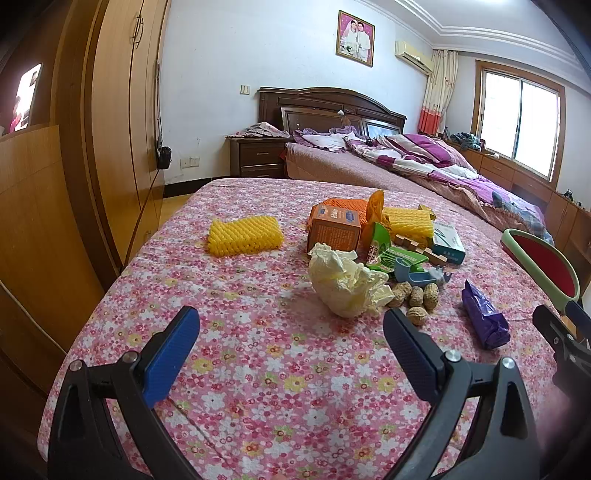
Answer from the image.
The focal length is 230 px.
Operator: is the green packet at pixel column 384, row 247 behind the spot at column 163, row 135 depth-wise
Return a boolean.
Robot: False
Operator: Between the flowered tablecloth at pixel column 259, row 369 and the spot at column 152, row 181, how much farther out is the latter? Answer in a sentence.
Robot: The additional distance from the camera to the spot at column 152, row 181, beyond the flowered tablecloth at pixel column 259, row 369, is 1.04m.
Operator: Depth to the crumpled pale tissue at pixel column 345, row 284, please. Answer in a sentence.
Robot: The crumpled pale tissue at pixel column 345, row 284 appears at a camera distance of 0.15m.
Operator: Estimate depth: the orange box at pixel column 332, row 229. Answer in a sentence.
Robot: The picture puts the orange box at pixel column 332, row 229 at a depth of 0.22m.
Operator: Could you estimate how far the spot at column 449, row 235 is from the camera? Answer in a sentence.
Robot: Along the camera's viewing axis, the spot at column 449, row 235 is 0.27m out.
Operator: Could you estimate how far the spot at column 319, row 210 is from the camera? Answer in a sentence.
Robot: From the lens, the spot at column 319, row 210 is about 0.23m away.
